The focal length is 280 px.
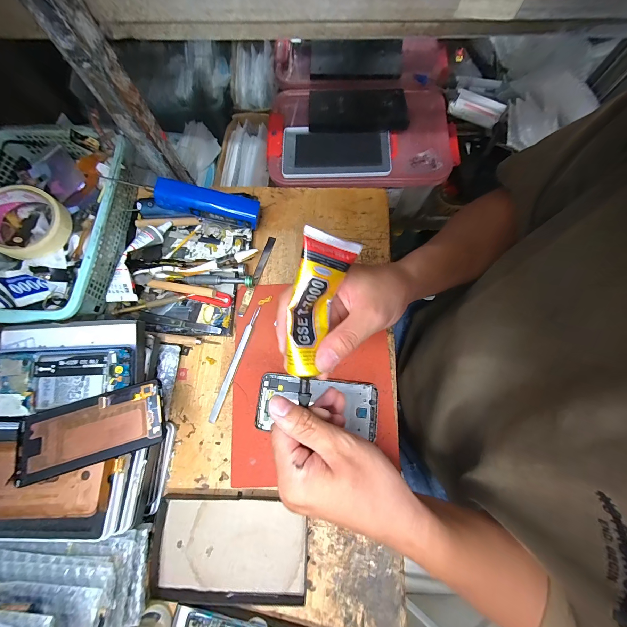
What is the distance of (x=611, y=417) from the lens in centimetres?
18.6

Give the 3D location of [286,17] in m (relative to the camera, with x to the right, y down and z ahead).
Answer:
(-0.023, -0.251, 0.234)

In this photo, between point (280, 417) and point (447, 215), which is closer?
point (280, 417)

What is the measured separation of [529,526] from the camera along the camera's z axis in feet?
0.77

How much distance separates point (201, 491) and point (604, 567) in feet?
1.21

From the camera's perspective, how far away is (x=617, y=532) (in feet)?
0.61

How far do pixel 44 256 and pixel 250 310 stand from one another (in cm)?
26.7

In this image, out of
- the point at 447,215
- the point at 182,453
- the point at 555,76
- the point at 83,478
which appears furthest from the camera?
the point at 447,215

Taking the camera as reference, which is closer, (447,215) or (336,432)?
(336,432)

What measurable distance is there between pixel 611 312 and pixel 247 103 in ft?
2.24

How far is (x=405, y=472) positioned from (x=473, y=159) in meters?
0.58

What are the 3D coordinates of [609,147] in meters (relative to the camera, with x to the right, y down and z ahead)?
(0.220, -0.123, 0.205)

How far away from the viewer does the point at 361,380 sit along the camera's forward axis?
0.36 meters

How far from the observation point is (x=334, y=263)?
0.21 meters

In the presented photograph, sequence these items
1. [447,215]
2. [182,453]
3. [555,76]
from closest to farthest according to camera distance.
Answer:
1. [182,453]
2. [555,76]
3. [447,215]

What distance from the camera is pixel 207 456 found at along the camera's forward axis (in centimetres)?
34.4

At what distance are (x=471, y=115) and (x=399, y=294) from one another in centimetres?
49.6

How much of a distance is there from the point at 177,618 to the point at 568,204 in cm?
57.3

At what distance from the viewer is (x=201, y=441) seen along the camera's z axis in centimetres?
34.8

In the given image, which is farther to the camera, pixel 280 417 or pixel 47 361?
pixel 47 361

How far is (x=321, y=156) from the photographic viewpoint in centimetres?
47.1

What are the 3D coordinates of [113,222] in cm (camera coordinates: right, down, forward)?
(-27.2, -12.4, 37.5)

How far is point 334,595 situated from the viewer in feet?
1.00
